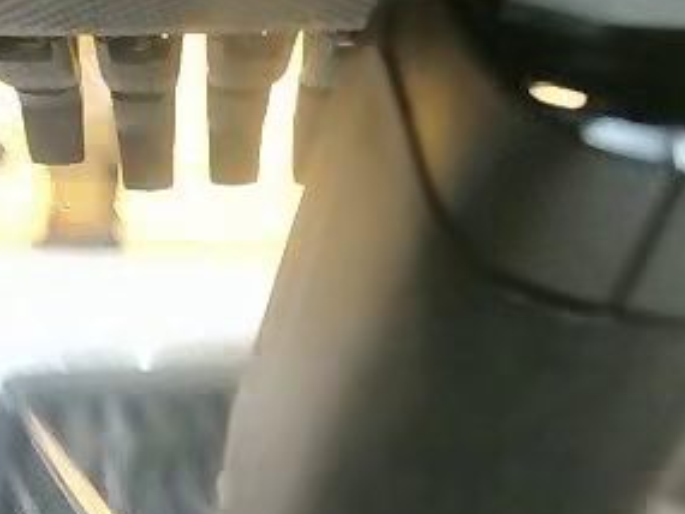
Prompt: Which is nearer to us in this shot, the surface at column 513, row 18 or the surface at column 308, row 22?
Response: The closer one is the surface at column 513, row 18.

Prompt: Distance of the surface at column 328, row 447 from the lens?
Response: Close to 65 mm.

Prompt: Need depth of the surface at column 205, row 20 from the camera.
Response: Somewhere near 72 mm.

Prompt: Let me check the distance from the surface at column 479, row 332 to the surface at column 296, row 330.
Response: Approximately 18 mm.

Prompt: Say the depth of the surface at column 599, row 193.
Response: It's 48 mm away.

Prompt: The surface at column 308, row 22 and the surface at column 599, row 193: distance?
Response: About 37 mm apart.

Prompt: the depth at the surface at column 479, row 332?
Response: It's 54 mm away.

